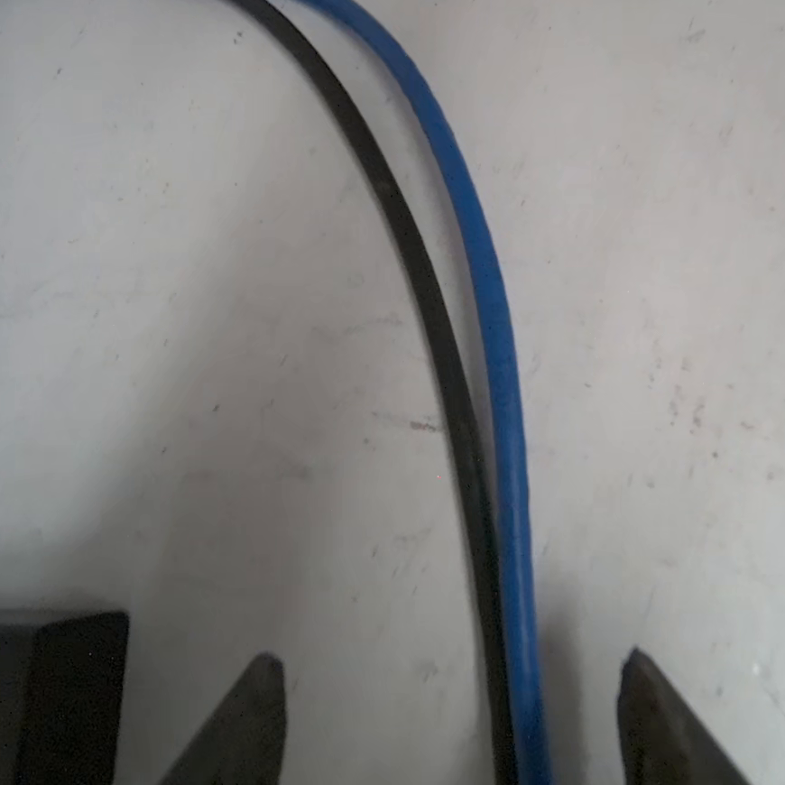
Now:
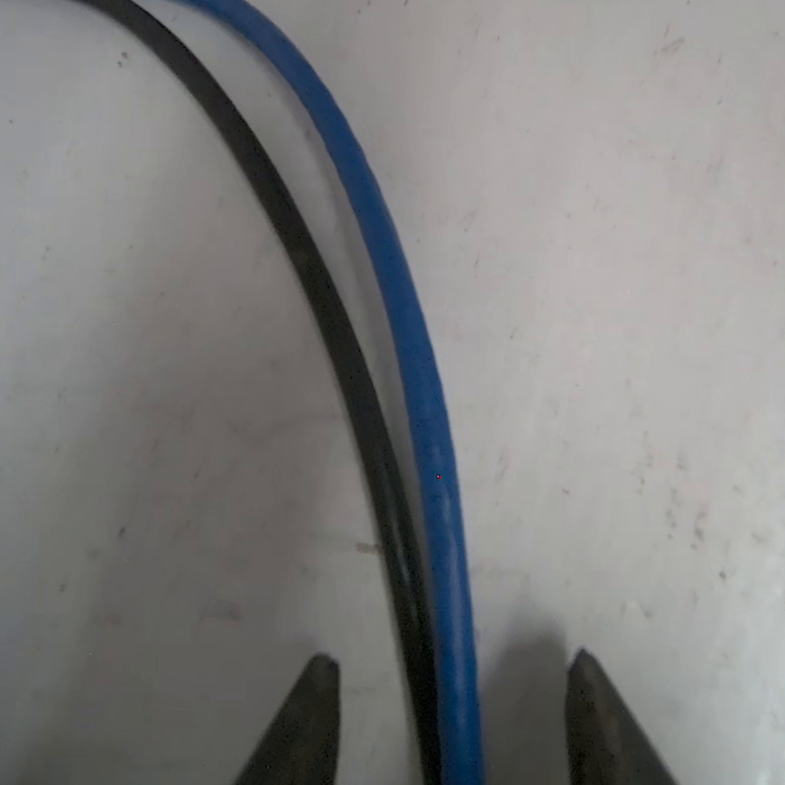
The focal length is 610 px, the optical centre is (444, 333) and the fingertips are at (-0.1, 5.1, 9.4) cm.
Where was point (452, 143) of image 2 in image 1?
[509, 109]
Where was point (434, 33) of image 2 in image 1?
[498, 23]
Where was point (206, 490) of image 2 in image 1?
[288, 377]
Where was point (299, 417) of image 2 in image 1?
[369, 321]
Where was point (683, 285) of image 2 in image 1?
[693, 225]
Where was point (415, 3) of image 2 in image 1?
out of view
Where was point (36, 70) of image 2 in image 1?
[167, 45]
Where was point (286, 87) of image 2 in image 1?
[378, 63]
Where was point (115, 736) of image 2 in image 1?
[200, 567]
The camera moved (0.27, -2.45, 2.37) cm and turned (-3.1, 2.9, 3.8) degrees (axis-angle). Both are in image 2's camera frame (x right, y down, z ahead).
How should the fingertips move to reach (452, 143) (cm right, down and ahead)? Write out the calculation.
Same point in image 1: (509, 109)
Lens distortion: small
With the camera's turn undone = (509, 109) rotated by (3.1, -2.9, -3.8) degrees = (463, 69)
Shift in y = 69 - 143 = -74 px
Pixels from centre = 69 - 333 = -264 px
Depth = (focal length * move down - pixels from centre * move ahead) / shift = (610 * (-2.45) - (-264) * 2.37) / (-74) = (-1494.5 - (-625.68)) / (-74) = -868.82 / (-74) = 11.7 cm
Right of the camera ≈ 0.1 cm
Down from the camera ≈ -3.4 cm
Offset = (right, down, depth) - fingertips = (0.1, -3.4, 11.7) - (-0.1, 5.1, 9.4) = (0.2, -8.5, 2.3) cm
If I closed now, would that point be between the fingertips? no
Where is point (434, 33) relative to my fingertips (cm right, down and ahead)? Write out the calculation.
Same point in image 1: (498, 23)
Lens distortion: small, but non-square pixels can throw off triangulation
Depth ≈ 13.1 cm
Right of the camera ≈ -0.2 cm
Down from the camera ≈ -6.0 cm
Offset = (right, down, depth) - fingertips = (-0.2, -6.0, 13.1) - (-0.1, 5.1, 9.4) = (-0.1, -11.1, 3.7) cm
If I closed now, would that point be between the fingertips? no
